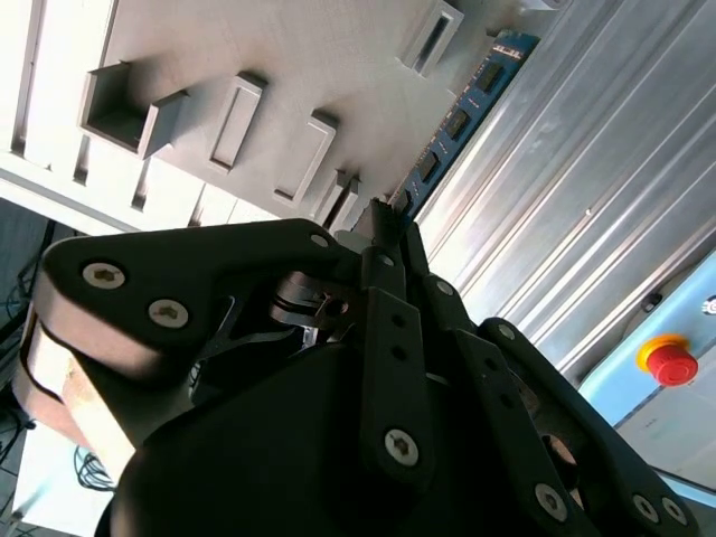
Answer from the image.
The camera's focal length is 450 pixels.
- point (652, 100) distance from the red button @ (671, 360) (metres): 0.175
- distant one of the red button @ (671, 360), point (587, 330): point (587, 330)
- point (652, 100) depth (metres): 0.266
